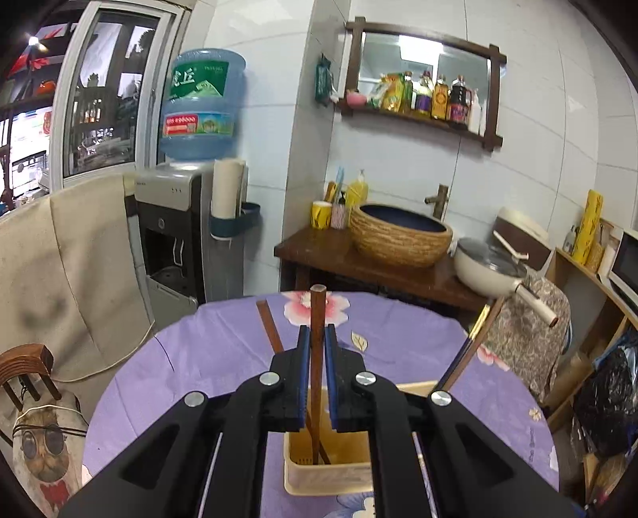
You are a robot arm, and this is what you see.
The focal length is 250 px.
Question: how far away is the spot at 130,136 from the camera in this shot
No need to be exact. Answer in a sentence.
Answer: Its depth is about 60 cm.

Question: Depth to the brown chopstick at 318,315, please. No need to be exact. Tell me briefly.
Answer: Maybe 12 cm.

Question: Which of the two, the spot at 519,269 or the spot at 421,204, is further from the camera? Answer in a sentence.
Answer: The more distant is the spot at 421,204.

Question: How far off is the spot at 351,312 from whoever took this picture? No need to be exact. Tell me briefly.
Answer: Approximately 54 cm.

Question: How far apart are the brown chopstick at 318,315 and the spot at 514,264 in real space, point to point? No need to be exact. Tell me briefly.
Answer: Close to 84 cm.

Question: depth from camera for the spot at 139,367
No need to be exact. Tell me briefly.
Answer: 30 cm from the camera.

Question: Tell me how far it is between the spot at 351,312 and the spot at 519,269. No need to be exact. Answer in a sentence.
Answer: It comes to 61 cm.

